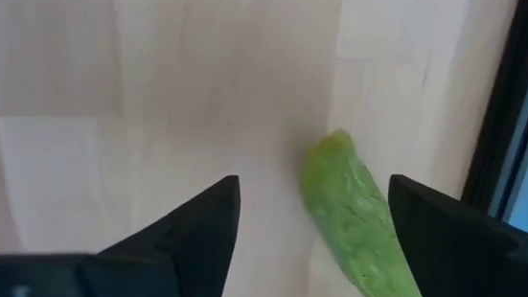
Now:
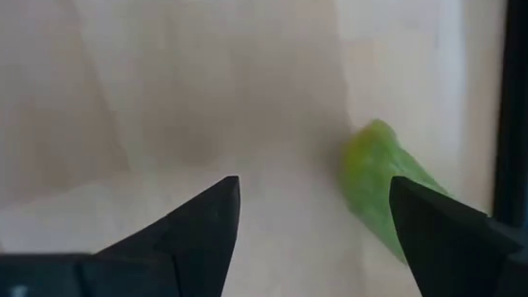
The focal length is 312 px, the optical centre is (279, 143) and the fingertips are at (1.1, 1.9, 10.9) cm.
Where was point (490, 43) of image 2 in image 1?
[476, 91]
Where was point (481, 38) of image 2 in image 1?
[469, 85]
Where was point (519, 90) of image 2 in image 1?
[495, 139]
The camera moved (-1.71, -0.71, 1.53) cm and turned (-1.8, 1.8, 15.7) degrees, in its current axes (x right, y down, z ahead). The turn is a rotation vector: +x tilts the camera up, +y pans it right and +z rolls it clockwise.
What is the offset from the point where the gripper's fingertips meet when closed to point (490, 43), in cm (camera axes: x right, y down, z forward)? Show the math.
Match in image 1: (476, 91)
Lens distortion: small
Corrected for the turn = (476, 91) rotated by (1.8, -1.8, -15.7) degrees = (442, 32)
Parallax in x = 442 - 490 = -48 px
Pixels from centre = 442 - 279 = 163 px
Depth = (focal length * move right - pixels from centre * move ahead) / parallax = (312 * (-1.71) - 163 * 1.53) / (-48) = (-533.52 - 249.39) / (-48) = -782.91 / (-48) = 16.3 cm
Right of the camera: about 11.2 cm
Down from the camera: about -5.3 cm
From the fingertips = (right, down, depth) - fingertips = (11.2, -5.3, 16.3) - (1.1, 1.9, 10.9) = (10.1, -7.2, 5.4) cm
Would closing now pinch that exact spot? no
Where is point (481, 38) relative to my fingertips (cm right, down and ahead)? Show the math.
Match in image 1: (469, 85)
Lens distortion: small
Corrected for the turn = (469, 85) rotated by (1.8, -1.8, -15.7) degrees = (434, 28)
Parallax in x = 434 - 481 = -47 px
Pixels from centre = 434 - 279 = 155 px
Depth = (focal length * move right - pixels from centre * move ahead) / parallax = (312 * (-1.71) - 155 * 1.53) / (-47) = (-533.52 - 237.15) / (-47) = -770.67 / (-47) = 16.4 cm
Right of the camera: about 10.8 cm
Down from the camera: about -5.6 cm
From the fingertips = (right, down, depth) - fingertips = (10.8, -5.6, 16.4) - (1.1, 1.9, 10.9) = (9.7, -7.5, 5.5) cm
Would closing now pinch that exact spot? no
